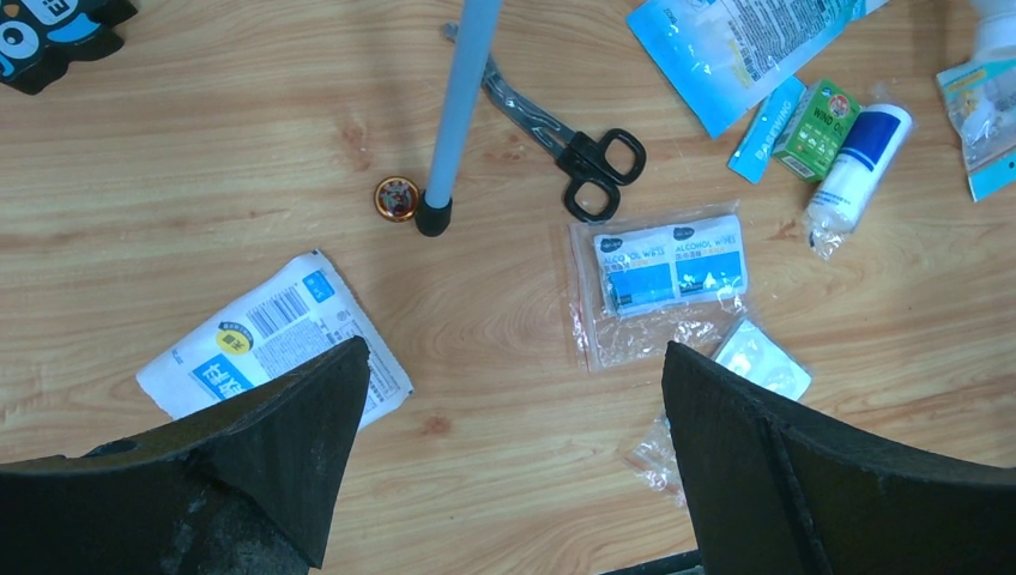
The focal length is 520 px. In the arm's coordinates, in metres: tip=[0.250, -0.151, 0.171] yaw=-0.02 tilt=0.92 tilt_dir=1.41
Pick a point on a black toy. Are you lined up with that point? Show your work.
Black toy: pixel (58, 32)
Going straight down, the gripper lands at: (462, 325)
Gap right in the picture ≈ -0.199 m
Gap up in the picture ≈ 0.139 m
Picture right, in the arm's axes = (cos(yaw), sin(yaw)) = (cos(-0.02), sin(-0.02)) = (1.000, -0.020)
Picture up, in the arm's axes = (-sin(yaw), cos(yaw)) = (0.020, 1.000)
Move = gap right × picture right + gap up × picture up = -0.199 × (1.000, -0.020) + 0.139 × (0.020, 1.000) = (-0.196, 0.143) m
Goal = tip + move = (0.250, -0.151) + (-0.196, 0.143) = (0.054, -0.008) m
Distance to move = √((-0.196)² + 0.143²) = 0.243 m
Lined up (within 0.02 m)? 0.243 ≥ 0.02, so no
